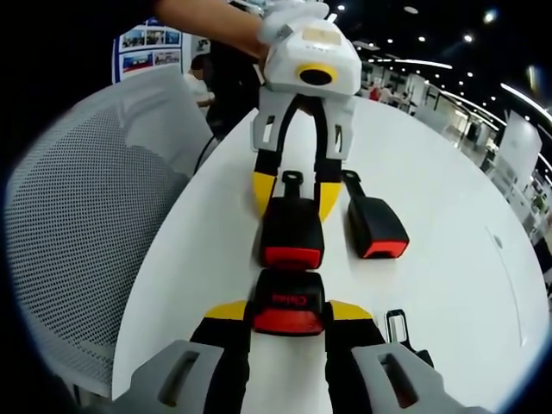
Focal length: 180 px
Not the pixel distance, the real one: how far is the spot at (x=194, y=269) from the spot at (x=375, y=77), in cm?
642.7
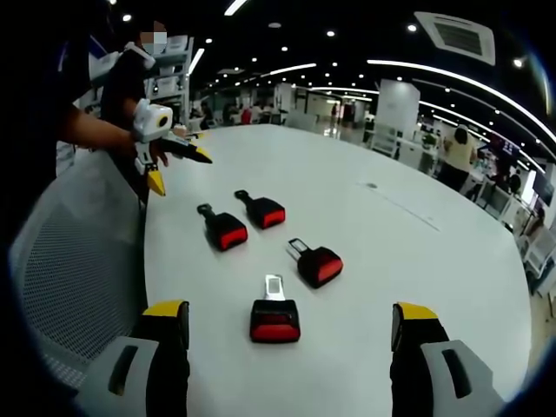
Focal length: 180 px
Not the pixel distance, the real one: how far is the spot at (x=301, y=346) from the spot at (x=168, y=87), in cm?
277.8
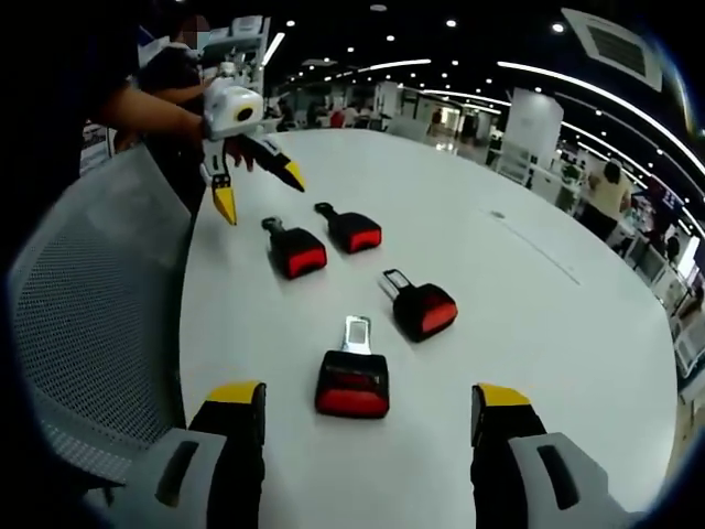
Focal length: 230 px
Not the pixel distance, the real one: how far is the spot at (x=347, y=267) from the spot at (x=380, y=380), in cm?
15.8
